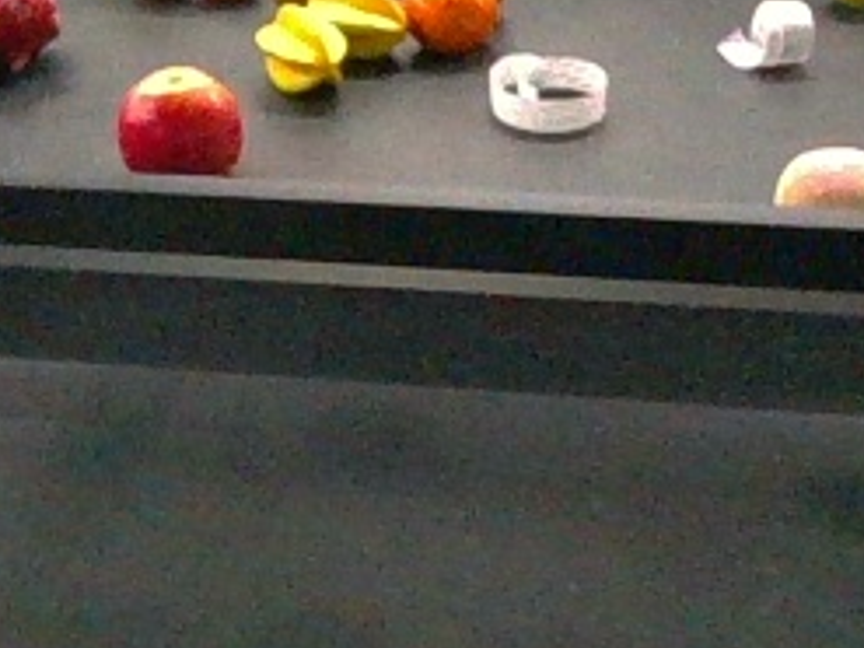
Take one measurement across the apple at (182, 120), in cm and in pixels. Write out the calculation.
True size: about 8.9 cm
Opposite edges: (120, 120), (239, 120)
Apparent size = 239 - 120 = 119 px
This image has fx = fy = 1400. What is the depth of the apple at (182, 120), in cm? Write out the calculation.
Depth = focal length * true size / apparent size = 1400 * 8.9 / 119 = 104.7 cm
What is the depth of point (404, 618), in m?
0.684
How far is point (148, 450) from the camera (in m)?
0.794
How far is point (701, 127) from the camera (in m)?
1.138
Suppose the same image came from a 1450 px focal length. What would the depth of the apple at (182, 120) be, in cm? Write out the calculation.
Depth = focal length * true size / apparent size = 1450 * 8.9 / 119 = 108.4 cm
